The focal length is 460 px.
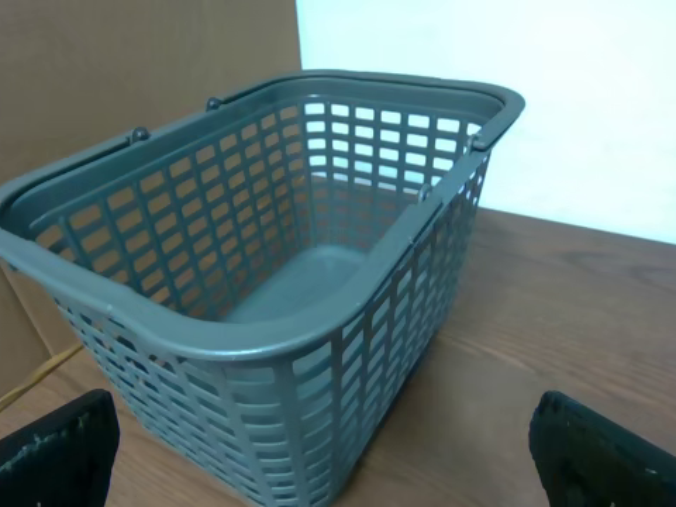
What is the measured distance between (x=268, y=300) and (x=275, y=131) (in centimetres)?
21.7

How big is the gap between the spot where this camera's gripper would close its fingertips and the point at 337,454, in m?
0.278

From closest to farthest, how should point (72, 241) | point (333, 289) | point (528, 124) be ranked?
point (72, 241) < point (333, 289) < point (528, 124)

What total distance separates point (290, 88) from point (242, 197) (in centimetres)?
15.1

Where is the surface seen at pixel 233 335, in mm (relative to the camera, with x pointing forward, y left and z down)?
(192, 45, 35)

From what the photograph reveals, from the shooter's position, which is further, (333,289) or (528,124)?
(528,124)

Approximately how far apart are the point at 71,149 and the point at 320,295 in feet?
1.127

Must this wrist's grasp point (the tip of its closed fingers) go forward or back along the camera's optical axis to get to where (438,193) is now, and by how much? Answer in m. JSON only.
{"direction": "forward", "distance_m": 0.195}

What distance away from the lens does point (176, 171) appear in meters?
0.458

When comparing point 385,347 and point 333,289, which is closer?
point 385,347

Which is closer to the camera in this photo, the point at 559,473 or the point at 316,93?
the point at 559,473

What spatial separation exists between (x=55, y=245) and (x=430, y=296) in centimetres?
32.2

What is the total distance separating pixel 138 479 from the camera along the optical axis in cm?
42.9

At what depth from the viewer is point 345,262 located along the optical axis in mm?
661

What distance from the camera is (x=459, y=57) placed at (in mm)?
720

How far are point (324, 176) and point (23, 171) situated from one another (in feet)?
1.157

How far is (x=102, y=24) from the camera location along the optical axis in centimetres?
49.9

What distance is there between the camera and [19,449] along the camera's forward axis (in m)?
0.067

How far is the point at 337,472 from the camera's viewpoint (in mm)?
368

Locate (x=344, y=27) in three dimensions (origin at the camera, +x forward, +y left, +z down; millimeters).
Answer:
(783, -10, -388)

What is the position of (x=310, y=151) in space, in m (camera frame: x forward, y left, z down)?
(0.615, 0.038, -0.137)

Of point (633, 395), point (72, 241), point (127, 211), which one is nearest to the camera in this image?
point (72, 241)

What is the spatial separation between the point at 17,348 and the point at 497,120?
1.845 ft

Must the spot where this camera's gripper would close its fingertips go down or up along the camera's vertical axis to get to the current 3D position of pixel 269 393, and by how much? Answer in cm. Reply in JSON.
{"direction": "down", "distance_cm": 4.0}

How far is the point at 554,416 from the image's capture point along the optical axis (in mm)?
87

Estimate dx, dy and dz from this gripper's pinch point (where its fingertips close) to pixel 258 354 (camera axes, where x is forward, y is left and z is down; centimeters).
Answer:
(9.1, 2.8, 0.7)

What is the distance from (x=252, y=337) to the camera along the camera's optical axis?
7.54 inches
